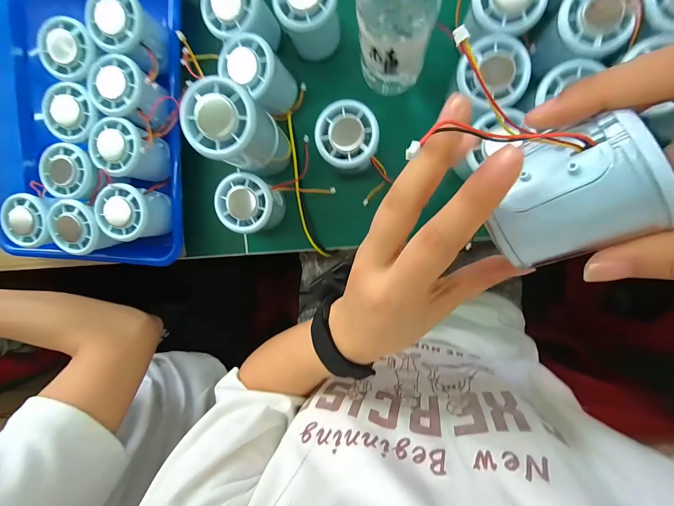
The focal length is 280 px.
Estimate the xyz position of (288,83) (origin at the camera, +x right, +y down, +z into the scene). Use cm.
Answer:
(-5.0, -17.6, 29.6)

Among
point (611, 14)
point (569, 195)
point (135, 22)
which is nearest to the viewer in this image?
point (569, 195)

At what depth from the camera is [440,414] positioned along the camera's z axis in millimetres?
252

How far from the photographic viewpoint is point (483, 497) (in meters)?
0.18

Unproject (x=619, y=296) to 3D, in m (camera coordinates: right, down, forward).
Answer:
(0.898, 0.137, 0.906)

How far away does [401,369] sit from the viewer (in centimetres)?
32.1

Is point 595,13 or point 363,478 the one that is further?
point 595,13

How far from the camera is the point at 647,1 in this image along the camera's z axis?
0.727 ft

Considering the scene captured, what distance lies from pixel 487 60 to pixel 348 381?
0.32 m

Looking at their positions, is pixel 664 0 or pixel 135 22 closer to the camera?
pixel 664 0

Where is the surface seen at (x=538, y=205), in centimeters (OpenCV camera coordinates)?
(8.3, -2.0, 11.8)

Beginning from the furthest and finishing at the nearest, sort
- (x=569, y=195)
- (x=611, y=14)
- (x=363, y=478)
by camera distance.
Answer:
(x=611, y=14), (x=363, y=478), (x=569, y=195)

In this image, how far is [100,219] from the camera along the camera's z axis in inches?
11.25

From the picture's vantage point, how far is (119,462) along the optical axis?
0.27 m

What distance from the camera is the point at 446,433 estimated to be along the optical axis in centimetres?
23.1

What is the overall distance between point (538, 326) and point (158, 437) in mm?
1088

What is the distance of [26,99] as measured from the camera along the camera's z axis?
0.35 m

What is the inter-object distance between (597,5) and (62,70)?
0.48 metres

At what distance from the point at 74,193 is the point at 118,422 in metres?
0.23

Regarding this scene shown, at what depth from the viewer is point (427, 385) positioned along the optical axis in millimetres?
293

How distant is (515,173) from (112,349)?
378 mm

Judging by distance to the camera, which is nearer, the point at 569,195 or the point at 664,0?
the point at 569,195

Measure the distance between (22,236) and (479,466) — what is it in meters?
0.47
